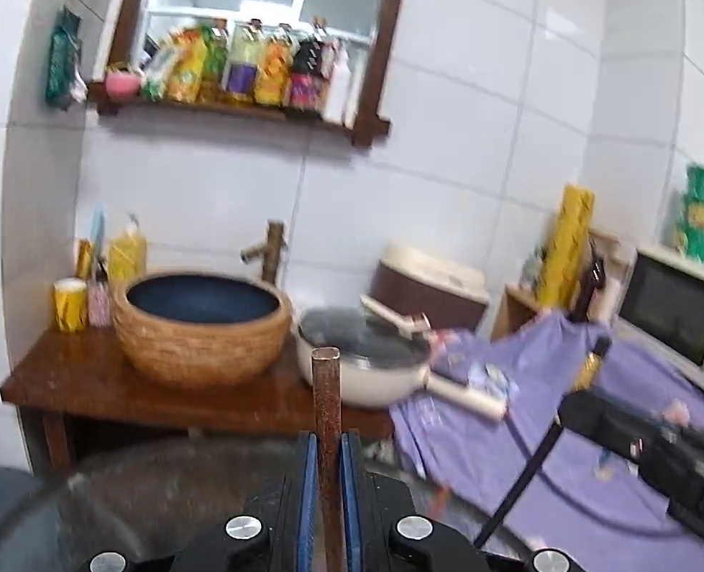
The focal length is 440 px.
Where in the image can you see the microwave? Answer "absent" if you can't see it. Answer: x=691, y=319
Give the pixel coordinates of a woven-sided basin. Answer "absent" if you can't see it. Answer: x=203, y=334
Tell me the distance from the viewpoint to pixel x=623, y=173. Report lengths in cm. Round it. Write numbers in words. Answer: One hundred twelve centimetres
